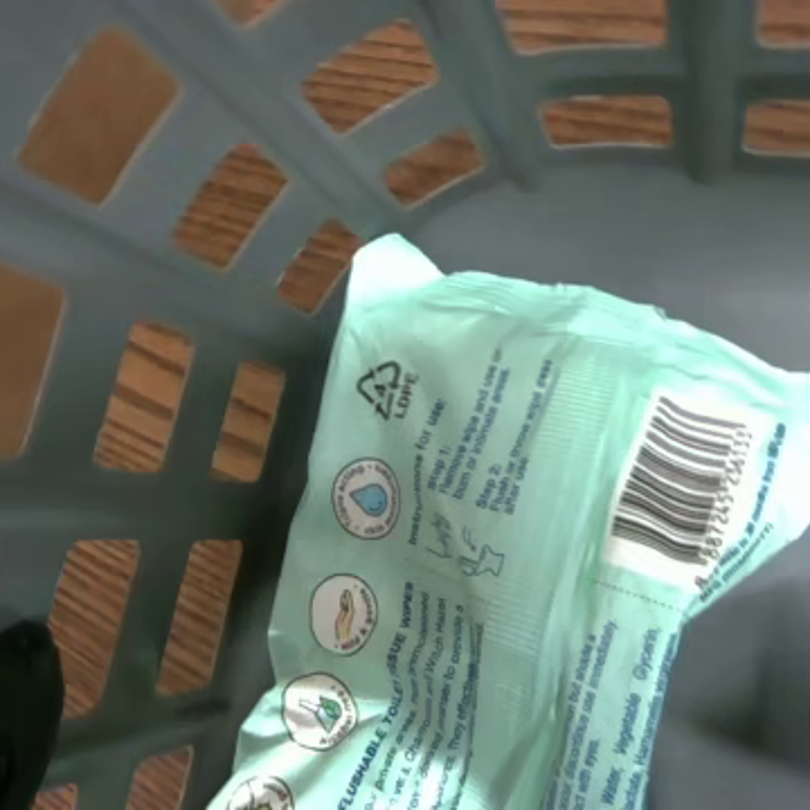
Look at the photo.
Lateral offset direction of the pale green soft plastic packet at (536, 518) relative to the TCP: left or right?
Easy: right.
Forward gap along the gripper's pointing direction between gripper tips and the pale green soft plastic packet at (536, 518)?
Something like 1.4 centimetres.
